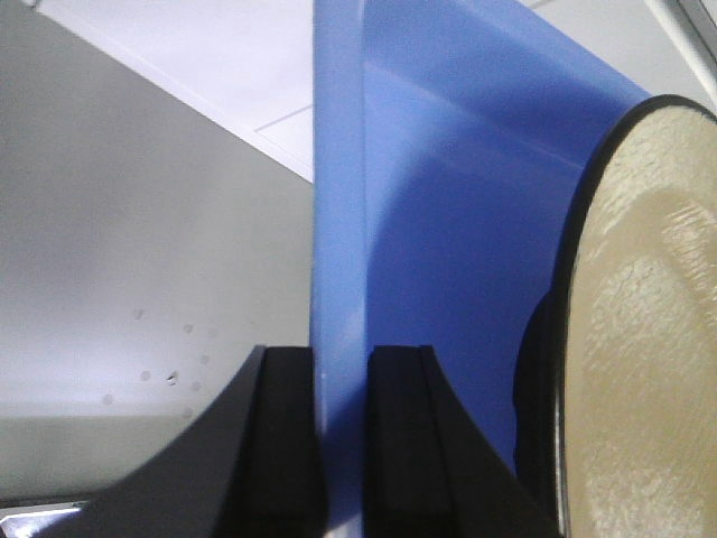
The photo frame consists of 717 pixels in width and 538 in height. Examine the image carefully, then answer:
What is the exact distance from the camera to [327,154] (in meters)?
0.116

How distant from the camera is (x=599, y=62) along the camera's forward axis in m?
0.212

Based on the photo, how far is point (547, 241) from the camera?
0.234 meters

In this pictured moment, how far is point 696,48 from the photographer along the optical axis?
801mm

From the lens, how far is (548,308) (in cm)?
12.5

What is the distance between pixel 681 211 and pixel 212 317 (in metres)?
1.106

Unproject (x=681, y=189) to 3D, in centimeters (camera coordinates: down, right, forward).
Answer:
(-2.0, 12.5, 20.7)

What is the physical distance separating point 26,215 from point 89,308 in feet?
0.704

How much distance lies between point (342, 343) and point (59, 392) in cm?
113.2

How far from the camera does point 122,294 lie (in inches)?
44.38

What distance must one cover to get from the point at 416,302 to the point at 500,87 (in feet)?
0.283

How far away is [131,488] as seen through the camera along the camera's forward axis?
64 millimetres

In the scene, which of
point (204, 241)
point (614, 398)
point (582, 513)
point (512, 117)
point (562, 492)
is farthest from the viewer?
point (204, 241)

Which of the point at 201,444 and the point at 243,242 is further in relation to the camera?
the point at 243,242

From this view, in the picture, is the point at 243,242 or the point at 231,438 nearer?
the point at 231,438

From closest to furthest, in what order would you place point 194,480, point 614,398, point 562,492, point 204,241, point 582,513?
point 194,480 → point 562,492 → point 582,513 → point 614,398 → point 204,241

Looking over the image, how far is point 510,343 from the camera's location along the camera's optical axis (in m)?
0.210

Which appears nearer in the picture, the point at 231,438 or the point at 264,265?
the point at 231,438

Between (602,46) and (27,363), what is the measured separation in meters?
1.098

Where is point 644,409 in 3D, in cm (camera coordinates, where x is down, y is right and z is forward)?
(5.9, 10.6, 19.8)

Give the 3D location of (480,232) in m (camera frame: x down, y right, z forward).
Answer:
(-0.004, 0.052, 0.212)

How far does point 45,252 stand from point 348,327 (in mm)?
1052

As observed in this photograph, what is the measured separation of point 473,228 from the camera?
0.688 feet
